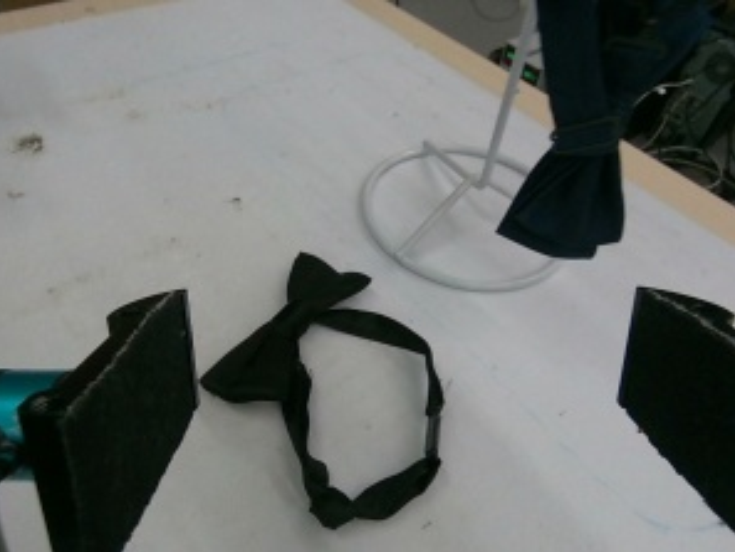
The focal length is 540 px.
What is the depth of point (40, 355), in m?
0.261
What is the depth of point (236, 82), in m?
0.440
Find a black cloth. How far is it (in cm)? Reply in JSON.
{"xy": [614, 43], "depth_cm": 18.1}
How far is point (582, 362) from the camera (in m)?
0.279
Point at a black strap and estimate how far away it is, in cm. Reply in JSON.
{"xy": [261, 372], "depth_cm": 24.3}
